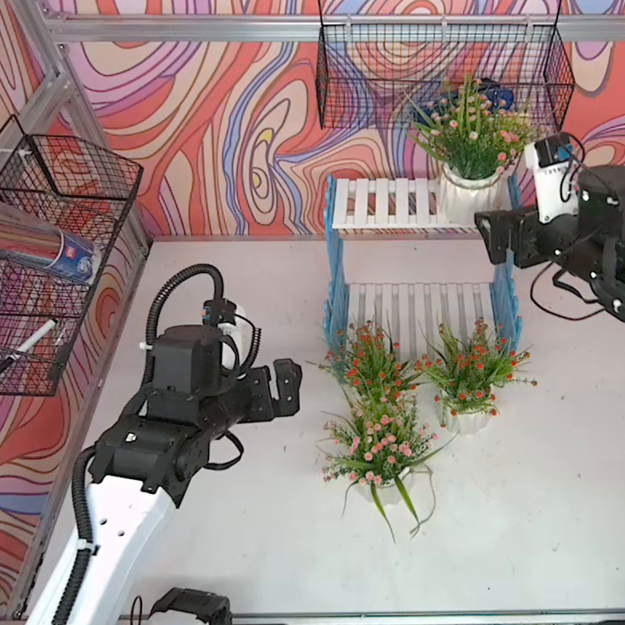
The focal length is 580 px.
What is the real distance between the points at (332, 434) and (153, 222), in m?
0.682
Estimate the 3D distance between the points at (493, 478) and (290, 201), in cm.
66.6
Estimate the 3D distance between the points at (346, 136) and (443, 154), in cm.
34.4
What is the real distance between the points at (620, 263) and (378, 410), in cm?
39.6
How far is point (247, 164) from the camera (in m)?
1.129
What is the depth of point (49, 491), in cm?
93.8
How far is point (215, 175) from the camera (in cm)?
113.8
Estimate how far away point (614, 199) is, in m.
0.543
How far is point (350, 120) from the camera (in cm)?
106.4
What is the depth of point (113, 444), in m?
0.508
